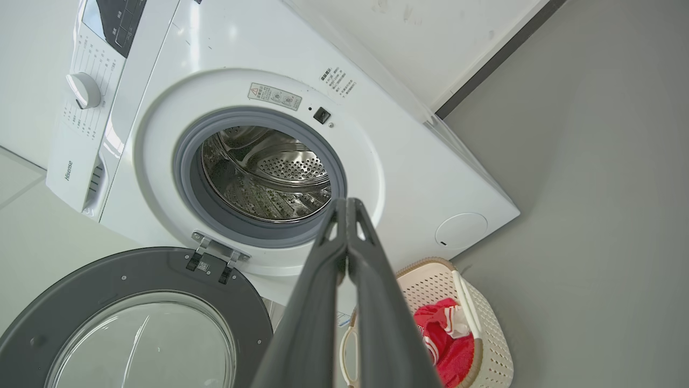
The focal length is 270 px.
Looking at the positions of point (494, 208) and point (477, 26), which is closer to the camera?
point (494, 208)

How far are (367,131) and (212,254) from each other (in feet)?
1.495

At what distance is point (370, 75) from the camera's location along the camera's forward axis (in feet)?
1.316

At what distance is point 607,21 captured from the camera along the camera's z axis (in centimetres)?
64.5

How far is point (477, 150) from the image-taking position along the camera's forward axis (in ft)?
2.654

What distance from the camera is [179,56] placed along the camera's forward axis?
383 millimetres

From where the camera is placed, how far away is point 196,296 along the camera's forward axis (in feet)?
1.784

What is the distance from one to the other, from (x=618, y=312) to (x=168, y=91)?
778 millimetres

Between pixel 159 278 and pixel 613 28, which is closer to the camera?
pixel 159 278

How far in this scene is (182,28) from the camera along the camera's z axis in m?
0.362

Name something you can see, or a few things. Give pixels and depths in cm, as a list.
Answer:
- machine (419,161): 48.0 cm
- door (134,281): 50.1 cm

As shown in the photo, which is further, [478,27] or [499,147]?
[478,27]

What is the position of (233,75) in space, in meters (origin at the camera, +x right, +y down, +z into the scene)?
(-0.167, -0.179, 0.408)

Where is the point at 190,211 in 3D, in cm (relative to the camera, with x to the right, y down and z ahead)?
(-33.1, 4.4, 58.0)

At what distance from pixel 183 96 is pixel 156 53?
0.069 meters

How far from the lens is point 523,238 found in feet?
1.843

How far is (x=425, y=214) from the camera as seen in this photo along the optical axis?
555mm

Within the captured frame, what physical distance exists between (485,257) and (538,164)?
0.254 meters
